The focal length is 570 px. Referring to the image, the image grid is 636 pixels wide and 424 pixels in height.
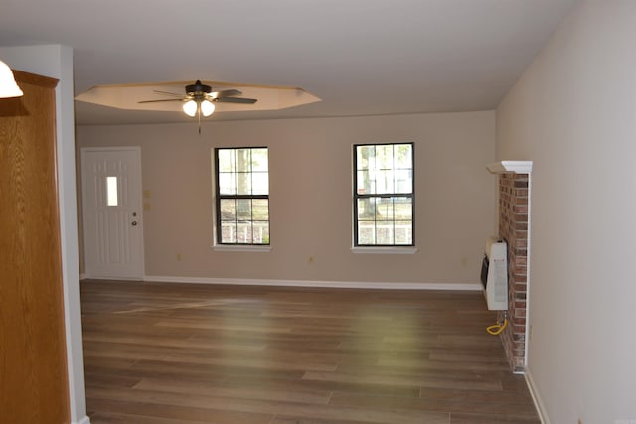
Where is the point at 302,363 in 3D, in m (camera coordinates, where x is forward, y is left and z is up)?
(4.66, 0.13, -1.24)

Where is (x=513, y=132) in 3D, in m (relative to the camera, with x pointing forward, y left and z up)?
(5.15, -1.77, 0.72)

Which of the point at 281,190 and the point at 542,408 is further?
the point at 281,190

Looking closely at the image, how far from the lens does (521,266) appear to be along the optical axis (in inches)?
168

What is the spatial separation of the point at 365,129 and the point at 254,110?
1494 millimetres

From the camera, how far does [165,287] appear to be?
797 cm

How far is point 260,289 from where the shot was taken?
7.71m

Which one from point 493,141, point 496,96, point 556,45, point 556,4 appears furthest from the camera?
point 493,141

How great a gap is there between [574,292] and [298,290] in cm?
517

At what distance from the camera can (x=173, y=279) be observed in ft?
27.4

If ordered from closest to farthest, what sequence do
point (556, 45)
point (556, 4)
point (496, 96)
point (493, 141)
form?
point (556, 4) < point (556, 45) < point (496, 96) < point (493, 141)

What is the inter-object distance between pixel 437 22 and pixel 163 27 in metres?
1.45

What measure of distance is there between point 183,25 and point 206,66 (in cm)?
105

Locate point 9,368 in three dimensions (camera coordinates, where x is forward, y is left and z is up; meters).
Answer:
(3.03, 1.64, -0.84)

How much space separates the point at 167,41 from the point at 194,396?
2411mm

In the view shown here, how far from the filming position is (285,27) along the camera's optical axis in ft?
10.0

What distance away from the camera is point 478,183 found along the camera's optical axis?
729 cm

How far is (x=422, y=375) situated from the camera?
171 inches

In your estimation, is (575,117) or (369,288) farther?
(369,288)

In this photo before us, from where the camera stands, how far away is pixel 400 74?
452 centimetres

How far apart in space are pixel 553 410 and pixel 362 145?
492 cm

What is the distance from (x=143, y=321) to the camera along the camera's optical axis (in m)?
6.14

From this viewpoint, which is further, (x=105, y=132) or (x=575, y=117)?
(x=105, y=132)
